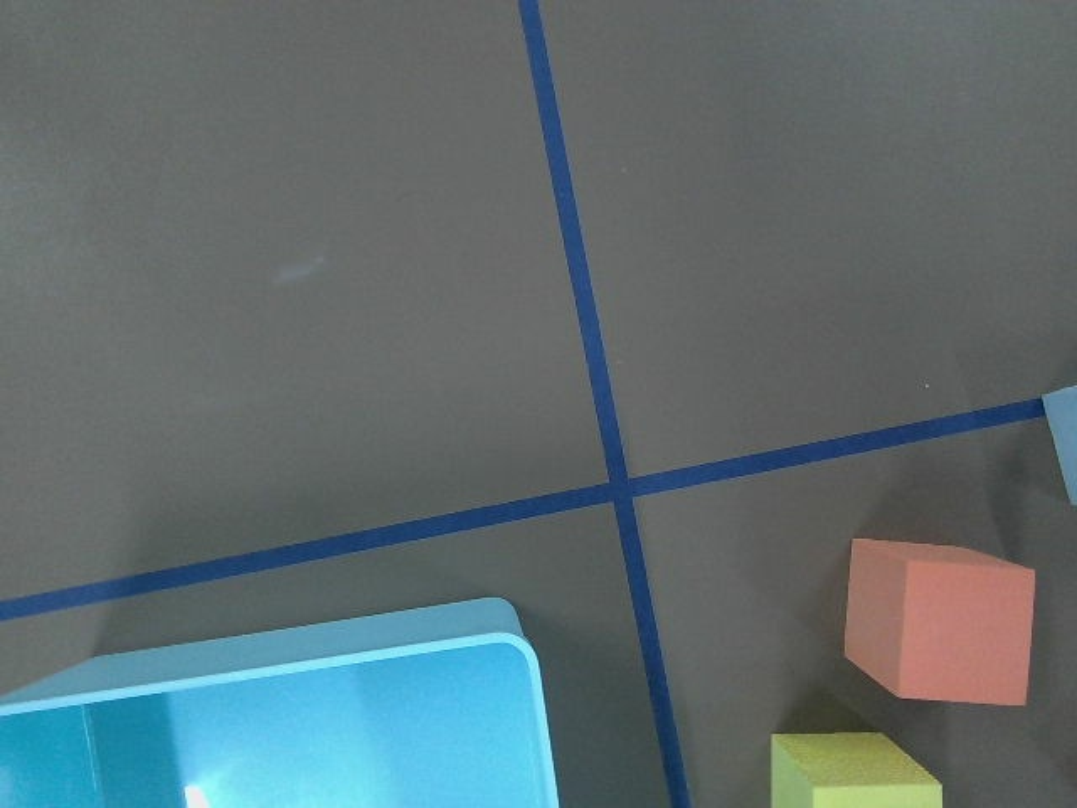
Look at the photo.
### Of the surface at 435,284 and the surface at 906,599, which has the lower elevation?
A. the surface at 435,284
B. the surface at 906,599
A

